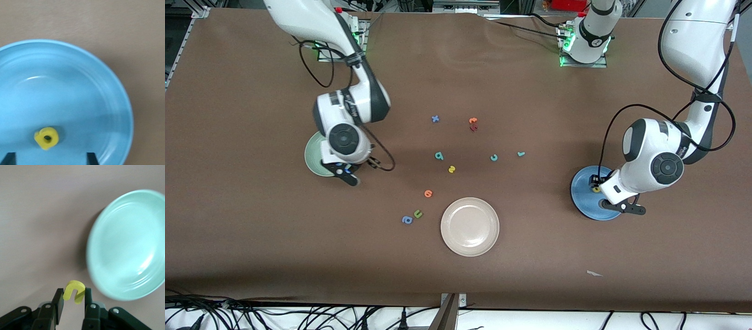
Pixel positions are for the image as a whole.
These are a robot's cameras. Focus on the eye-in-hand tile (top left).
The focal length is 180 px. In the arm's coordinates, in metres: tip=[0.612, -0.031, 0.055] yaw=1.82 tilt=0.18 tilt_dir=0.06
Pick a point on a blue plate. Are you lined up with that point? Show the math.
Blue plate: at (5, 95)
Where the gripper would land: (55, 133)
Gap right in the image ≈ -0.057 m
Gap up in the image ≈ 0.044 m
Image right, in the arm's axes = (cos(yaw), sin(yaw)) = (cos(1.82), sin(1.82)) = (-0.247, 0.969)
Image up, in the arm's axes = (-sin(yaw), cos(yaw)) = (-0.969, -0.247)
Move = gap right × image right + gap up × image up = -0.057 × (-0.247, 0.969) + 0.044 × (-0.969, -0.247) = (-0.029, -0.066) m
New position = tip + move = (0.612, -0.031) + (-0.029, -0.066) = (0.583, -0.097) m
Distance to move = √((-0.029)² + (-0.066)²) = 0.072 m
Lined up (within 0.02 m)? 0.072 ≥ 0.02, so no
